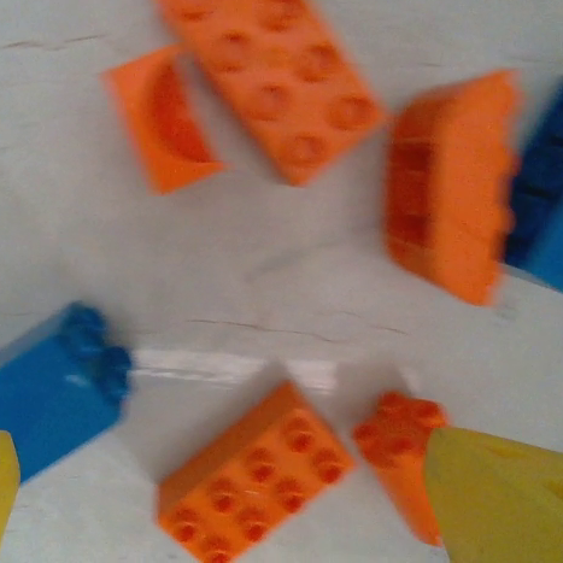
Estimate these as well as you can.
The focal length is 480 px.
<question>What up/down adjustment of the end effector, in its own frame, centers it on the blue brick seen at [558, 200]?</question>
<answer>up: 33 millimeters</answer>
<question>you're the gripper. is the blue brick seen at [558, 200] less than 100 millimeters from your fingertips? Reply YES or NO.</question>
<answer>NO</answer>
